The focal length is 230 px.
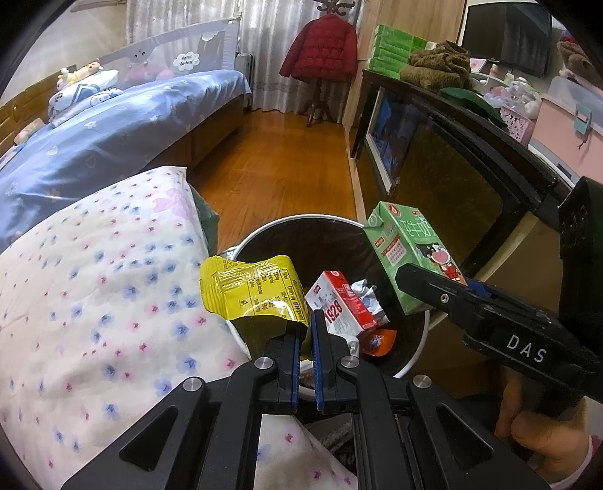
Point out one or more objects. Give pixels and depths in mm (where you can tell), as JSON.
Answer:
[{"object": "dark cabinet", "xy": [452, 161], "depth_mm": 327}, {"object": "blue bed", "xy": [112, 124]}, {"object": "black trash bin", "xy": [286, 222]}, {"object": "carton", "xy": [407, 252], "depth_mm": 160}, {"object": "crumpled yellow snack wrapper", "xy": [252, 292], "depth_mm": 102}, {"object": "flowered quilt", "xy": [94, 301]}]

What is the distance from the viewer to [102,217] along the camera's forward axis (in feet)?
0.712

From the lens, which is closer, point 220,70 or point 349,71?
point 220,70

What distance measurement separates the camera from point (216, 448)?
0.138ft

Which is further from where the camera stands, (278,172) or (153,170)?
(278,172)

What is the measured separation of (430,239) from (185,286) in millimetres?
196

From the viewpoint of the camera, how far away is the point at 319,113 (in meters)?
1.939

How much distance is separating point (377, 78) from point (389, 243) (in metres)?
0.918

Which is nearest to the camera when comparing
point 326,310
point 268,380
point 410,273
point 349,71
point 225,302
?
point 268,380

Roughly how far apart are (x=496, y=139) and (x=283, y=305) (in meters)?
0.319

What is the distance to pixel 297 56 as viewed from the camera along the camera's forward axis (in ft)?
4.592

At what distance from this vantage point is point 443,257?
0.158 metres

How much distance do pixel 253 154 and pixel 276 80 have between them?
1.177 metres

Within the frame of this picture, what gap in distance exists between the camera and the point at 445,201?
14.02 inches

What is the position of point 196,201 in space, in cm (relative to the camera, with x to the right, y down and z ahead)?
(-21.0, -12.0, 42.7)

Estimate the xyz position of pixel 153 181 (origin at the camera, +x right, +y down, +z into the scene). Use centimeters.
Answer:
(-20.6, -11.1, 27.0)

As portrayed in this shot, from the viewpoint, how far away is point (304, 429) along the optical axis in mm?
149

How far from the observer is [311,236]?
0.330 meters
